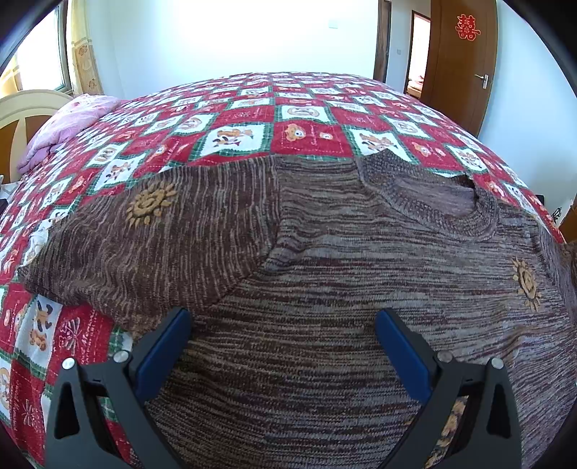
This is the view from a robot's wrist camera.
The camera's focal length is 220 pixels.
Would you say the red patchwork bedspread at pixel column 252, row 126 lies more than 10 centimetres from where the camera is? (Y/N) Y
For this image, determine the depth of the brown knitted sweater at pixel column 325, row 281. That's 11.9 centimetres.
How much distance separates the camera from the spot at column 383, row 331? It's roughly 9.1 centimetres from the lens.
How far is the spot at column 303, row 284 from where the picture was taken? Looks like 11.8 centimetres.
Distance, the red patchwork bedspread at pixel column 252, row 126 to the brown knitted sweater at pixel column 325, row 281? 24.4 centimetres
